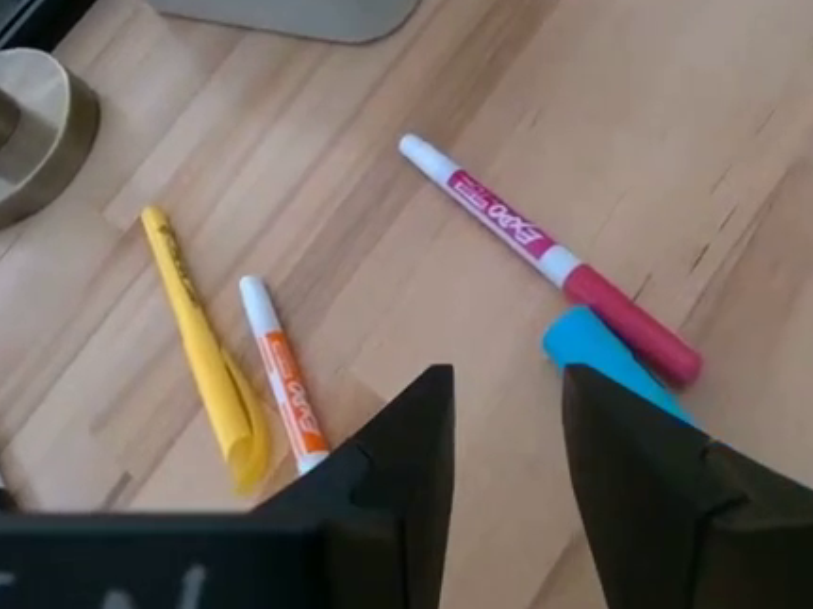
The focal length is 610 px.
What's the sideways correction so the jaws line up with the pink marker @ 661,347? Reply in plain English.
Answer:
To line the gripper up with the pink marker @ 661,347, it needs to move 4.8 centimetres right.
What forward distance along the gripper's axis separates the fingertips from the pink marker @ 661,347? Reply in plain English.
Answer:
The fingertips would draw even with the pink marker @ 661,347 after a forward move of 6.2 centimetres.
